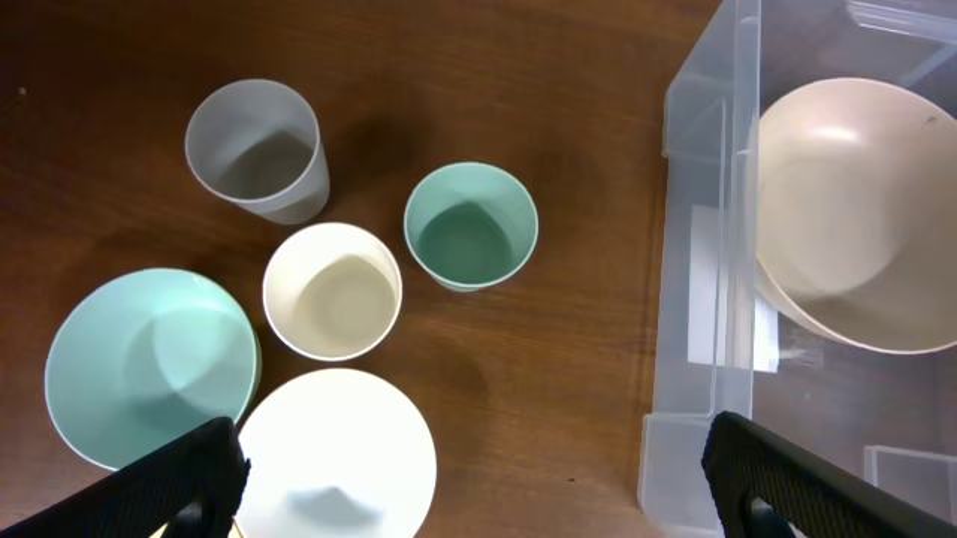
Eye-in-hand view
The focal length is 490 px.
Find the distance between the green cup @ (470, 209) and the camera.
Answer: 353 millimeters
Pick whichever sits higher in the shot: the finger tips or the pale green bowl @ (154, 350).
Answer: the pale green bowl @ (154, 350)
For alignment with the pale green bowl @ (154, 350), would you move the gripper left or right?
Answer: left
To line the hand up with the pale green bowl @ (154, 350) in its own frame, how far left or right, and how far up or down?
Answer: left by 223 millimeters and down by 122 millimeters
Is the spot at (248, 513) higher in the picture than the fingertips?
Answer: no
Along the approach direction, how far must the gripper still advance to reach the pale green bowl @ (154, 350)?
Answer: 201 millimeters
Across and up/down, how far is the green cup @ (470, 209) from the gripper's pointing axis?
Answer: left by 7 millimeters and down by 44 millimeters
